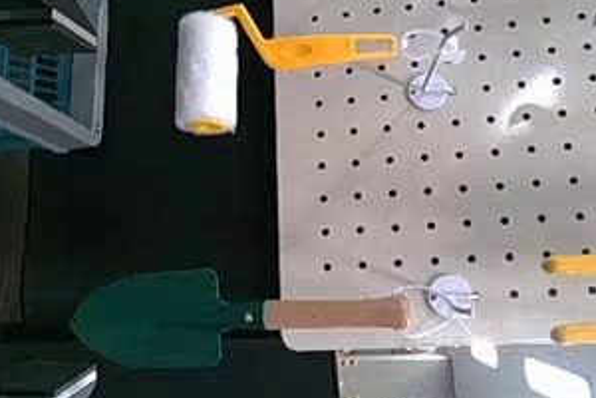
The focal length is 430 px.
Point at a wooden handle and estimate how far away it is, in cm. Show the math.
Pixel: (287, 313)
Edge pixels: (265, 313), (408, 313)
Span in pixels = 408 - 265 = 143 px
Real span ~ 8.6 cm
Depth = focal length * real span / span in pixels = 430 * 8.6 / 143 = 25.9 cm
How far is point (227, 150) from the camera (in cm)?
41.0
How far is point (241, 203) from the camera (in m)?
0.398
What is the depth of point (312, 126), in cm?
38.2
